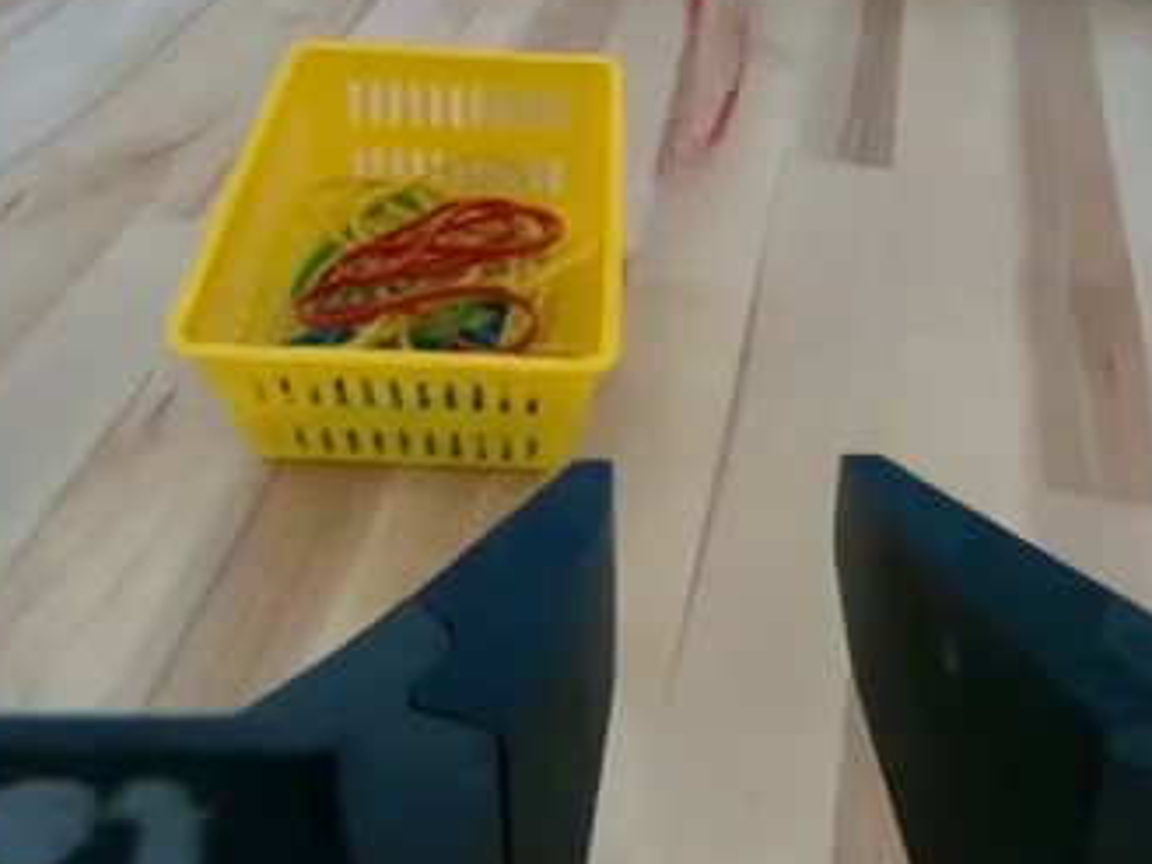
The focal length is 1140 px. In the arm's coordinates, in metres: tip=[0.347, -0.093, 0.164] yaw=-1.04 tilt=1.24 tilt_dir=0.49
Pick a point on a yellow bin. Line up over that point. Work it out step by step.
Yellow bin: at (481, 120)
Where the gripper would land: below the image
Offset right in the image ≈ -0.052 m
Offset up in the image ≈ 0.280 m
Image right, in the arm's axes = (cos(yaw), sin(yaw)) = (cos(-1.04), sin(-1.04)) = (0.506, -0.862)
Image up, in the arm's axes = (-sin(yaw), cos(yaw)) = (0.862, 0.506)
Move = offset right · image right + offset up · image up = -0.052 · (0.506, -0.862) + 0.280 · (0.862, 0.506) = (0.215, 0.187) m
New position = tip + move = (0.347, -0.093) + (0.215, 0.187) = (0.562, 0.094) m
Distance to move = √(0.215² + 0.187²) = 0.285 m
Already lined up (within 0.02 m)? 0.285 ≥ 0.02, so no
